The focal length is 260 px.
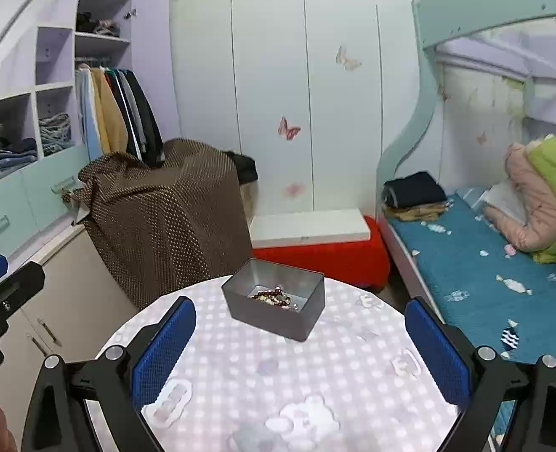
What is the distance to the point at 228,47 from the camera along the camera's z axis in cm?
115.1

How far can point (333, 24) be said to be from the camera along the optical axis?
1.048 meters

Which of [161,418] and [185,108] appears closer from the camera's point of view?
[161,418]

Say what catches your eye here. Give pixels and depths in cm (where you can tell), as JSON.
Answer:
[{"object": "brown dotted cloth", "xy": [166, 221], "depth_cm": 75.8}, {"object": "blue sheet", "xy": [490, 289], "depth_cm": 68.3}, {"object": "red box", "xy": [321, 259], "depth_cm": 127.9}, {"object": "grey metal tin", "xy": [275, 299]}]

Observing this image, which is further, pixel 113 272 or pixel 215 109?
pixel 215 109

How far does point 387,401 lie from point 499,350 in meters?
0.549

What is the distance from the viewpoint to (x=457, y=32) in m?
0.651

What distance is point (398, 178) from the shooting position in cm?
132.1

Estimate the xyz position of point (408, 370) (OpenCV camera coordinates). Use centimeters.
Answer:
(17.3, 19.8, 28.1)

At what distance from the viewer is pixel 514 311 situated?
562 millimetres

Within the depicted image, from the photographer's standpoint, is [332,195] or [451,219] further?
[332,195]

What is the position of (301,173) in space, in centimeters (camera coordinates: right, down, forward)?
(12.9, -29.9, 145.2)

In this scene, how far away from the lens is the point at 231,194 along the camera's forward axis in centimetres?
107.5

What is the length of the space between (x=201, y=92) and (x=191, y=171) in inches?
27.11

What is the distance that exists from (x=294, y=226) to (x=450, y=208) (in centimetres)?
89.9

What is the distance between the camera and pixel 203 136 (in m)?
1.389

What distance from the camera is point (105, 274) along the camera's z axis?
89.6 cm

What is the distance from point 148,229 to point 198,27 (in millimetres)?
1155
